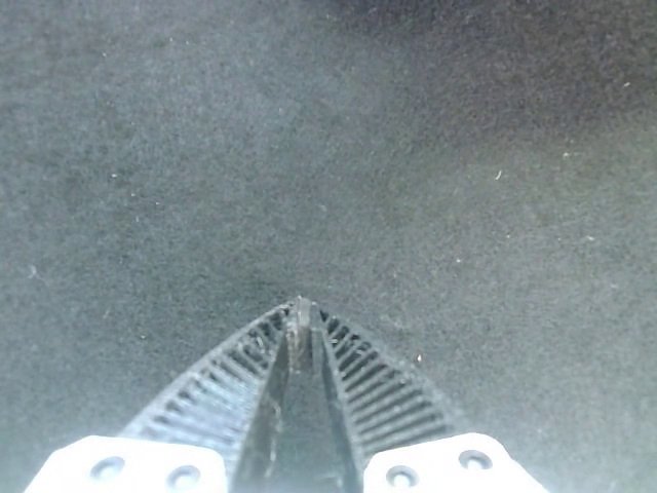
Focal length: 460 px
camera range to pixel 87,411 (mm):
156
pixel 31,259 depth (mm):
166
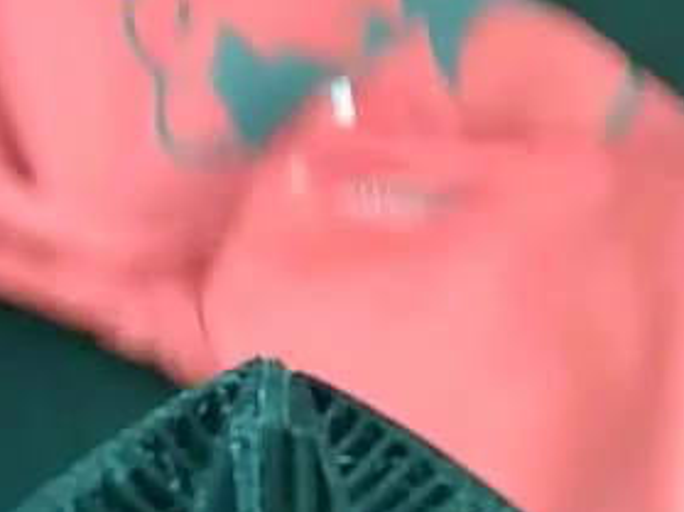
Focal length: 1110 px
camera range to pixel 368,351 (mm):
268
pixel 498,339 depth (mm):
274
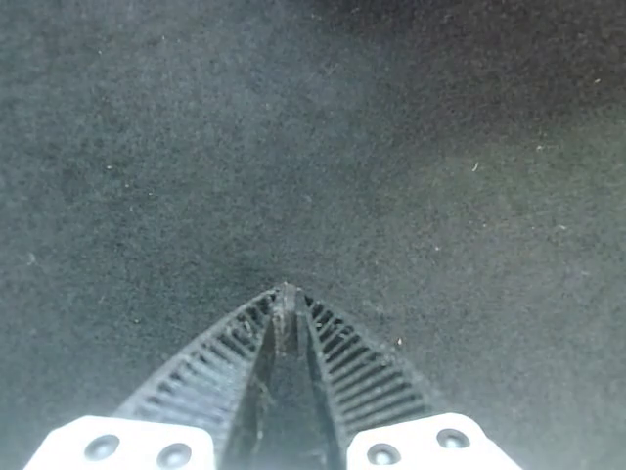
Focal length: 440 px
camera range to pixel 408,52 (mm):
152
pixel 26,169 depth (mm):
170
